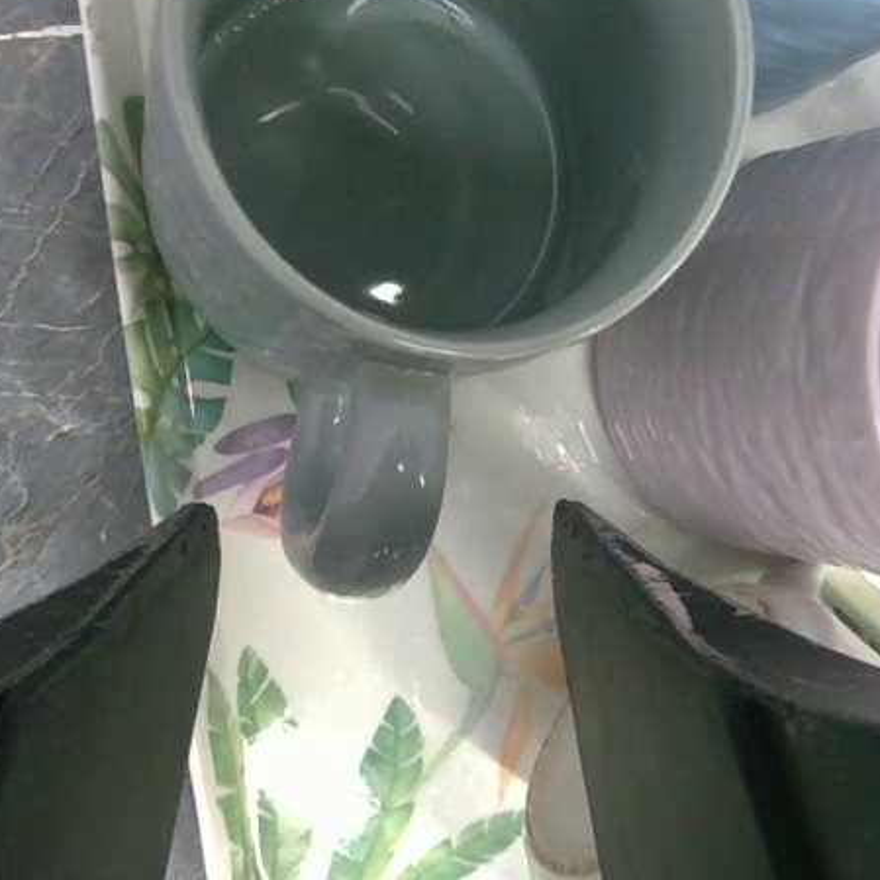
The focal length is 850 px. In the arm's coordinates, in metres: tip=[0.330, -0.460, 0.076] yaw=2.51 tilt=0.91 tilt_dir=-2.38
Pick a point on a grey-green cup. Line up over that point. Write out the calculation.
Grey-green cup: pixel (624, 8)
Spot straight below the gripper: (380, 517)
Gap right in the picture ≈ 0.045 m
Gap up in the picture ≈ 0.092 m
Picture right, in the arm's axes = (cos(yaw), sin(yaw)) = (cos(2.51), sin(2.51)) = (-0.807, 0.590)
Picture up, in the arm's axes = (-sin(yaw), cos(yaw)) = (-0.590, -0.807)
Move = gap right × picture right + gap up × picture up = 0.045 × (-0.807, 0.590) + 0.092 × (-0.590, -0.807) = (-0.091, -0.048) m
Goal = tip + move = (0.330, -0.460) + (-0.091, -0.048) = (0.239, -0.508) m
Distance to move = √((-0.091)² + (-0.048)²) = 0.103 m
Lined up already (within 0.02 m)? 0.103 ≥ 0.02, so no
